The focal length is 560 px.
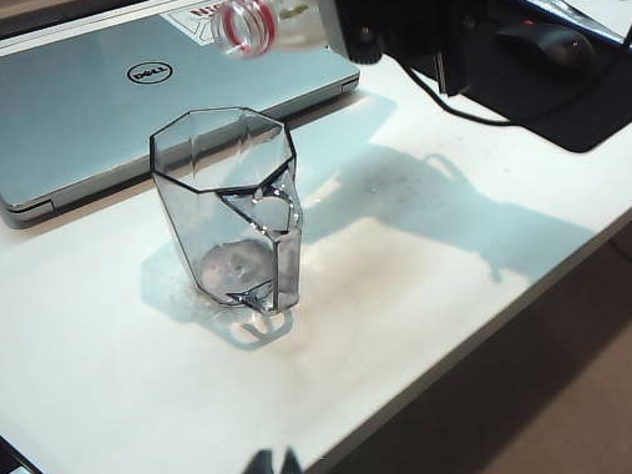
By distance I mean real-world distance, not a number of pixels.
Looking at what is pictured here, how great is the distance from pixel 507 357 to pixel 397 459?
34.5cm

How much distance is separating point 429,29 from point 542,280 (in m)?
0.181

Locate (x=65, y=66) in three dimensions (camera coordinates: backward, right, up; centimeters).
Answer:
(-53.0, -22.9, 15.6)

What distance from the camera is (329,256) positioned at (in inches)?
15.40

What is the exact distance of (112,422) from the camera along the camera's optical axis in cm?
30.4

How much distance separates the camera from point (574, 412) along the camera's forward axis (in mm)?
1117

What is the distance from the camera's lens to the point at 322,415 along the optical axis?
0.307m

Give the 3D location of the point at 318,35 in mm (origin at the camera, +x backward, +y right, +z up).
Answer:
(-335, 2, 118)

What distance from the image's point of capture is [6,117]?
1.541ft

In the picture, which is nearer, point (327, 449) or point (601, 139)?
point (327, 449)

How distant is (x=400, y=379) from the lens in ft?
1.059

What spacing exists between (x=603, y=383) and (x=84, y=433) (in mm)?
1145

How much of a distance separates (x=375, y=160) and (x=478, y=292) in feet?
0.504

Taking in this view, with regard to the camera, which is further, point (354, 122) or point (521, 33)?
point (521, 33)

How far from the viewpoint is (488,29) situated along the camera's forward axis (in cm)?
64.1

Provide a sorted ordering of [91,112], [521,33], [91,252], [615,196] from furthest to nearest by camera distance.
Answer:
[521,33], [91,112], [615,196], [91,252]

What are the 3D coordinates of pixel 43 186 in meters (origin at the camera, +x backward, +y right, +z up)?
(-0.409, -0.193, 0.036)

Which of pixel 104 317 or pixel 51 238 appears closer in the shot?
pixel 104 317

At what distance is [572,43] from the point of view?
558 mm

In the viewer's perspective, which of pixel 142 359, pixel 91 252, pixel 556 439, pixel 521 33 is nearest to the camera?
pixel 142 359

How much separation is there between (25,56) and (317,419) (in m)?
0.450

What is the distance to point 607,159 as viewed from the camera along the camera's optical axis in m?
0.474

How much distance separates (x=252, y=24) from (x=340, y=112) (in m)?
0.211
